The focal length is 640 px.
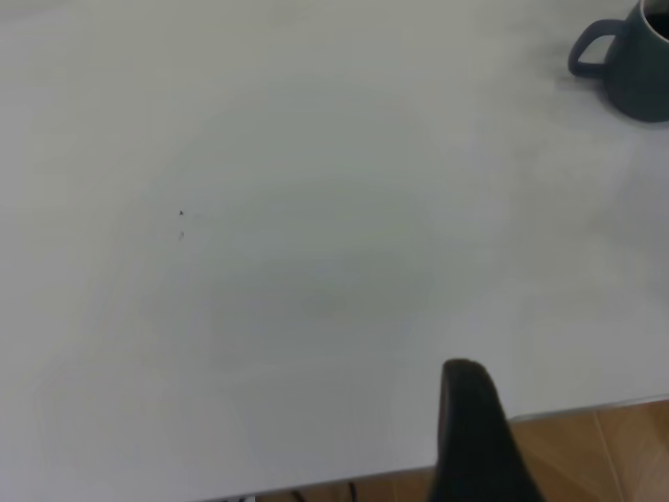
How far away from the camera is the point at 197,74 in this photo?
0.61 m

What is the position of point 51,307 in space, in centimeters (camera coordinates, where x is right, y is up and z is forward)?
(-22.9, -3.9, 51.1)

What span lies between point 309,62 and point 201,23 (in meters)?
0.12

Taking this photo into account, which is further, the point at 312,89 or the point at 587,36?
the point at 312,89

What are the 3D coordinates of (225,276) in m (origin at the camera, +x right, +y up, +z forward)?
(-0.094, -0.014, 0.516)

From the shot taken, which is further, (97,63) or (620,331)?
(97,63)

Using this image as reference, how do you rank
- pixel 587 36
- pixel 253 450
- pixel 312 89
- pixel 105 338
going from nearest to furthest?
pixel 253 450, pixel 105 338, pixel 587 36, pixel 312 89

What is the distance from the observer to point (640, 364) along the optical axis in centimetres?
47.0

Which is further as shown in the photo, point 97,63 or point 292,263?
point 97,63

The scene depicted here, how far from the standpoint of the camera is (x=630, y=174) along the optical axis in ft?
1.77

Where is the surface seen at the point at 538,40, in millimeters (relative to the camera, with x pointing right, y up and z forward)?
(186, 206, 609)

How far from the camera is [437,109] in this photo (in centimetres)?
57.9

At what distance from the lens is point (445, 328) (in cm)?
48.8

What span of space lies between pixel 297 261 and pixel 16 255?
232 mm

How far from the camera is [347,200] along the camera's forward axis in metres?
0.54

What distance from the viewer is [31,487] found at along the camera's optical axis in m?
0.45

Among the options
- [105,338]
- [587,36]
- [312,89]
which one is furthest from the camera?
[312,89]

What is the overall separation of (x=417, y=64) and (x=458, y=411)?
21.43 inches

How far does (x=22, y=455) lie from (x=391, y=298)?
29.1 centimetres

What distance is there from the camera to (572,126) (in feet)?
1.85

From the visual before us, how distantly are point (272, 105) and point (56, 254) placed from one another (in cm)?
22.7

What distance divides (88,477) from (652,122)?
1.756 ft

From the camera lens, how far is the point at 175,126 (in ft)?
1.92
